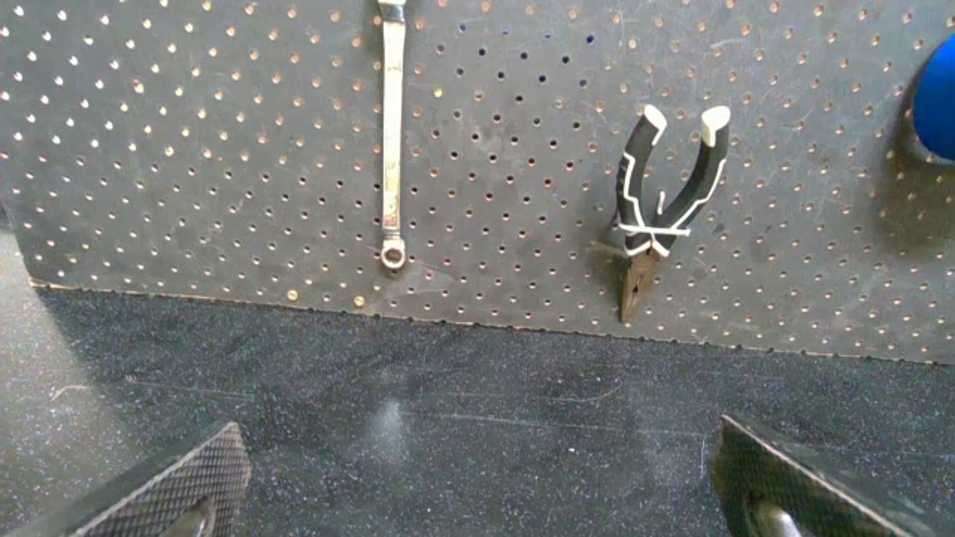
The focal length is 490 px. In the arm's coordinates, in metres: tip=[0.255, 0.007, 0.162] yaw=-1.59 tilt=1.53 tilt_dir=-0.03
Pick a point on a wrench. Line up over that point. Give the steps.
Wrench: at (391, 134)
Spot straight below the gripper: below the picture
Offset right in the picture ≈ -0.065 m
Offset up in the picture ≈ 0.244 m
Picture right, in the arm's axes = (cos(yaw), sin(yaw)) = (cos(-1.59), sin(-1.59)) = (-0.019, -1.000)
Picture up, in the arm's axes = (-sin(yaw), cos(yaw)) = (1.000, -0.019)
Move = offset right × picture right + offset up × picture up = -0.065 × (-0.019, -1.000) + 0.244 × (1.000, -0.019) = (0.245, 0.060) m
Goal = tip + move = (0.255, 0.007) + (0.245, 0.060) = (0.500, 0.067) m
Length of the move = √(0.245² + 0.060²) = 0.252 m
Already lined up (within 0.02 m)? 0.252 ≥ 0.02, so no
